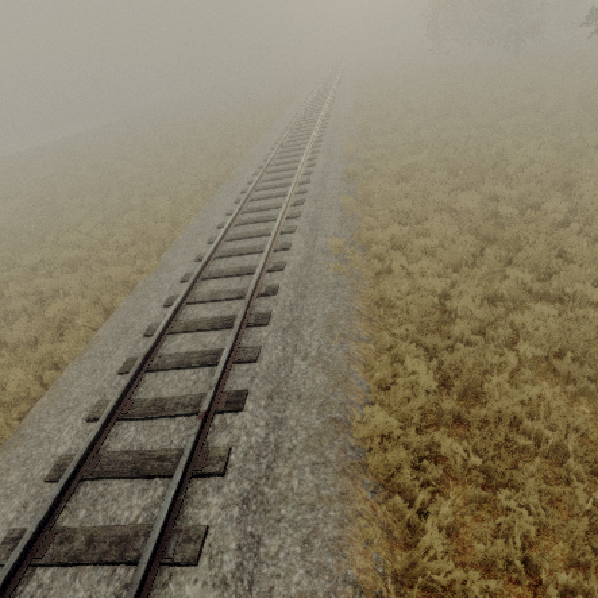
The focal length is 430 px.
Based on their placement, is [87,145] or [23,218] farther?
[87,145]

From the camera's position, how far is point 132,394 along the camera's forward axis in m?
6.92

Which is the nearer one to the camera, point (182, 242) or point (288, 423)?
point (288, 423)

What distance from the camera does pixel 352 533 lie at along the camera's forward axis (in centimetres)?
450

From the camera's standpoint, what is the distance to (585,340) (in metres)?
6.69

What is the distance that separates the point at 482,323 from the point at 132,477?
6.12m

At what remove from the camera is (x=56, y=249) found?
610 inches

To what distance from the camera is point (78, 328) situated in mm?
10005

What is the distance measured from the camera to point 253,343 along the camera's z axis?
7.52m

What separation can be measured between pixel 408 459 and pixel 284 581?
6.39 feet

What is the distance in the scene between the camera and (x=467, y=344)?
739 cm

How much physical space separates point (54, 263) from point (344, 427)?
38.3ft

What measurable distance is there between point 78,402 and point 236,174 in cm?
1371

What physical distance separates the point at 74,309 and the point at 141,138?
28621 millimetres

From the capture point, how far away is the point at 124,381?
6.89m

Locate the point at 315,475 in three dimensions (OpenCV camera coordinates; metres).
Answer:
(0.20, 2.16, 5.11)

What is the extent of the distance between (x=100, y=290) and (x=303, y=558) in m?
9.45

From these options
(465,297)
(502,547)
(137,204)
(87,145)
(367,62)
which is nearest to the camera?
(502,547)

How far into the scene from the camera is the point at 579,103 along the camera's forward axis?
19257 mm

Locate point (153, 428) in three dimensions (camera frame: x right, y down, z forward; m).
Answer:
(-2.10, 1.88, 6.16)

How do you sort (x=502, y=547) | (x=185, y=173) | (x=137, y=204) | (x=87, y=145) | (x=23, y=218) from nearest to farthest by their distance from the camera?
(x=502, y=547) < (x=137, y=204) < (x=23, y=218) < (x=185, y=173) < (x=87, y=145)

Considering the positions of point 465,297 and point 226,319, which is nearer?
point 465,297

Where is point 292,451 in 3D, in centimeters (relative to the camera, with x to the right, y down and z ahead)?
(-9, 200, 550)
